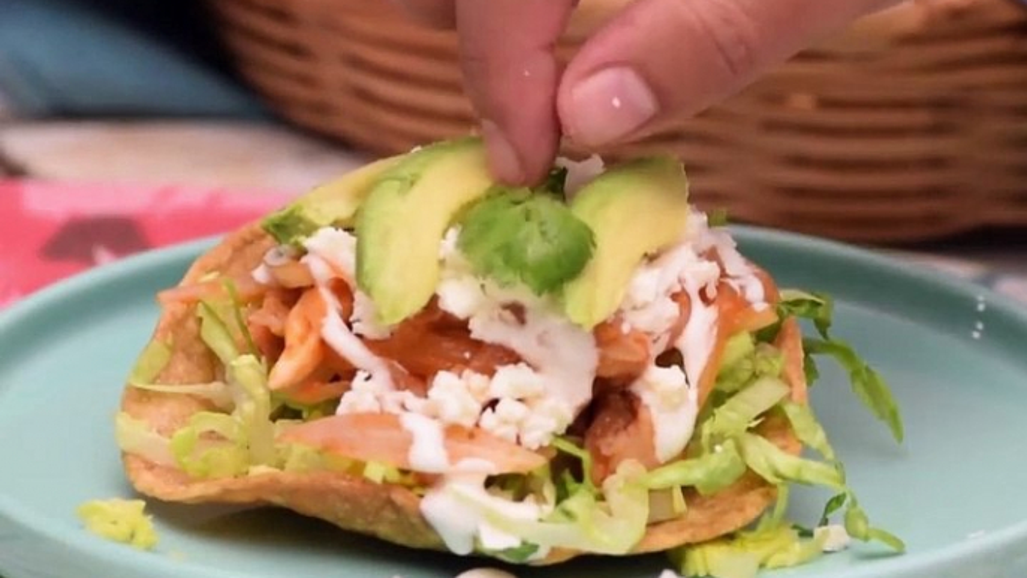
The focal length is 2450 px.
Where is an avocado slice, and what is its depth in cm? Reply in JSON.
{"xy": [415, 223], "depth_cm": 45.7}
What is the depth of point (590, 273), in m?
0.447
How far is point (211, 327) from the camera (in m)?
0.490
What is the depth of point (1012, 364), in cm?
52.6
